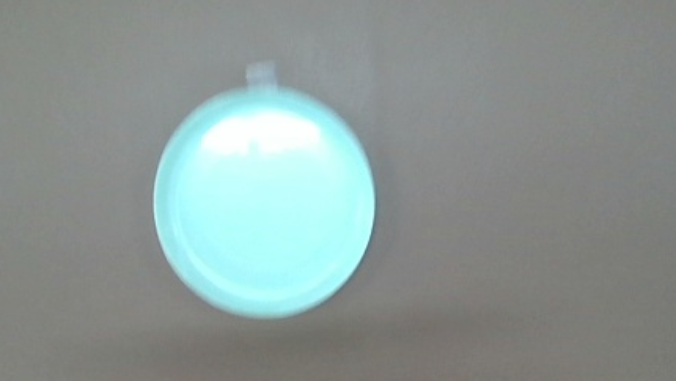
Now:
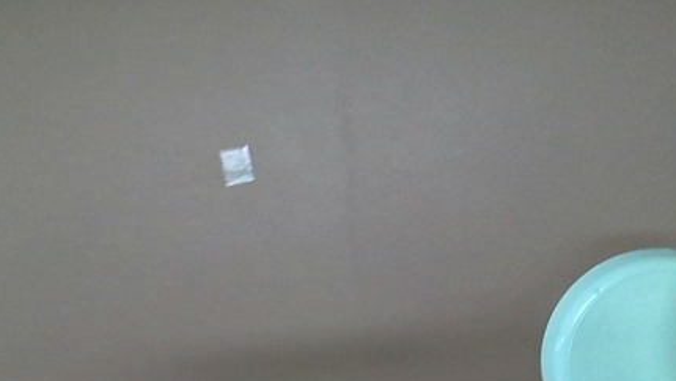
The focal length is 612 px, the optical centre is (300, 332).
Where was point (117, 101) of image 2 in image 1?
[144, 8]
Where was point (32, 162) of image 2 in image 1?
[53, 74]
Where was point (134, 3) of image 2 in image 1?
out of view
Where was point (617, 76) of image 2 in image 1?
out of view
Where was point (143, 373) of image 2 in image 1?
[171, 297]
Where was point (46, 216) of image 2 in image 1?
[69, 132]
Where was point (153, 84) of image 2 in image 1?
out of view
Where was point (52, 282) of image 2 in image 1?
[76, 202]
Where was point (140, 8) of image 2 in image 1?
out of view
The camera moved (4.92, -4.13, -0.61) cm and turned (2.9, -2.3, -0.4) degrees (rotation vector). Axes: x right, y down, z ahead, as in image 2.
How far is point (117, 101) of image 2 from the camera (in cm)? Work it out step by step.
In image 1: (144, 8)
Lens distortion: small
Without the rotation = (144, 8) rotated by (-2.9, 2.3, 0.4) degrees = (176, 48)
Disparity in x = 176 − 117 = 59 px
Pixels from centre = 176 − 300 = -124 px
Depth = (focal length × move right − pixels from centre × move ahead) ÷ disparity = (612 × 4.92 − (-124) × (-0.61)) ÷ 59 = (3011.04 − 75.64) ÷ 59 = 2935.4 ÷ 59 = 49.8 cm
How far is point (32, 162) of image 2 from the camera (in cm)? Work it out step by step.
In image 1: (53, 74)
Lens distortion: small
Without the rotation = (53, 74) rotated by (-2.9, 2.3, 0.4) degrees = (87, 112)
Disparity in x = 87 − 32 = 55 px
Pixels from centre = 87 − 300 = -213 px
Depth = (focal length × move right − pixels from centre × move ahead) ÷ disparity = (612 × 4.92 − (-213) × (-0.61)) ÷ 55 = (3011.04 − 129.93) ÷ 55 = 2881.11 ÷ 55 = 52.4 cm
